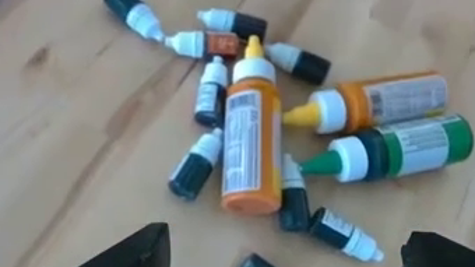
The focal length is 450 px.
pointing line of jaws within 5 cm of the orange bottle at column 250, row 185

Yes

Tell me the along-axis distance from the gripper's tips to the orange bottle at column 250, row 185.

Approximately 13 cm

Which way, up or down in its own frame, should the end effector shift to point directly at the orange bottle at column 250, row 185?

Down

